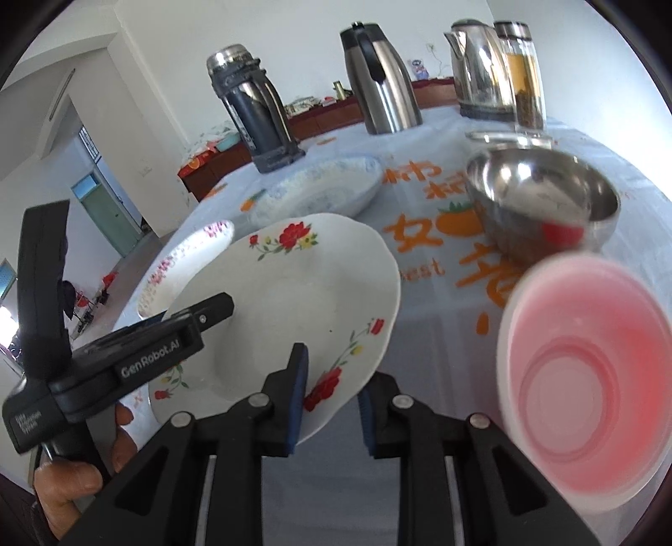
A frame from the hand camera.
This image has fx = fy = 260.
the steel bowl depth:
13.5cm
